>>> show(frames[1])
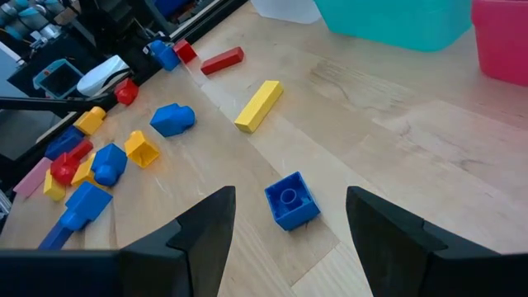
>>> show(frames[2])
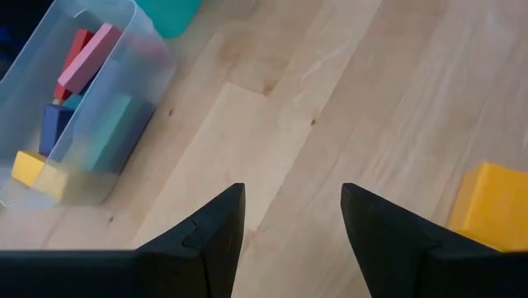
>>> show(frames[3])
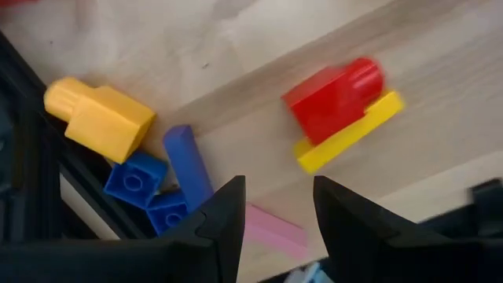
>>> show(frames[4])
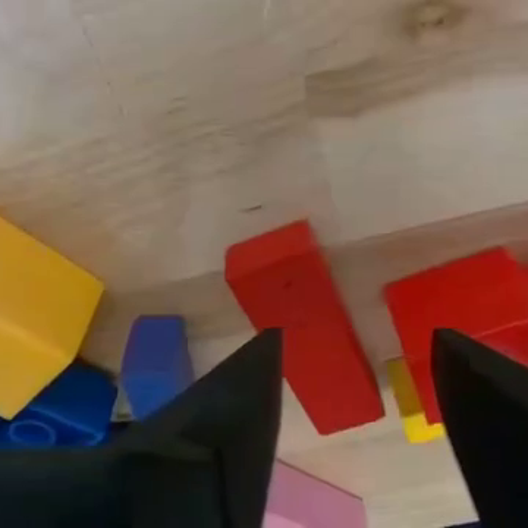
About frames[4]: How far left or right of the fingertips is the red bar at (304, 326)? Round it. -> To line the gripper up with the red bar at (304, 326), it needs to move 0.01 m to the left.
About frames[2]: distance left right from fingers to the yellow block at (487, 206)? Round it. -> Lining my fingers up with the yellow block at (487, 206) takes a sideways move of 0.10 m to the right.
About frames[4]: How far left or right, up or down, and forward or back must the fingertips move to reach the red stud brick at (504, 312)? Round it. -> Getting the fingertips onto the red stud brick at (504, 312) requires moving 0.04 m to the right, 0.00 m up and 0.02 m forward.
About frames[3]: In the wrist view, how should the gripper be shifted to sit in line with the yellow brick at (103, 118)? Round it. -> In the wrist camera view, aligning the jaws with the yellow brick at (103, 118) takes a move of 0.10 m to the left and 0.02 m up.
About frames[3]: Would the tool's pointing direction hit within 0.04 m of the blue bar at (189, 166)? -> no
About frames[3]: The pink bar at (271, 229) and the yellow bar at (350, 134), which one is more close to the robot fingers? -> Between the yellow bar at (350, 134) and the pink bar at (271, 229), the end-of-arm tool is nearest to the yellow bar.
